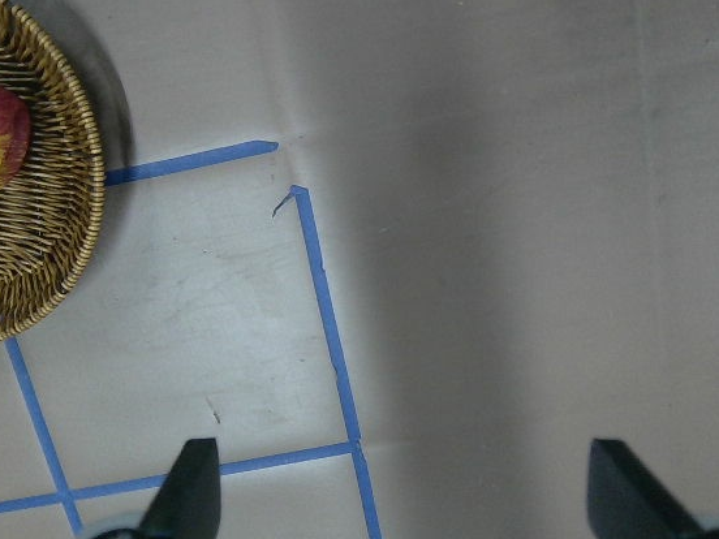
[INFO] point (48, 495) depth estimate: 0.48 meters
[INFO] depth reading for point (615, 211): 0.43 meters
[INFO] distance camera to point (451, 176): 0.42 meters
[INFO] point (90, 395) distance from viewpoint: 0.46 meters
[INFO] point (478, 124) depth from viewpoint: 0.41 meters
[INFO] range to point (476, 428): 0.47 meters
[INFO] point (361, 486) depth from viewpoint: 0.48 meters
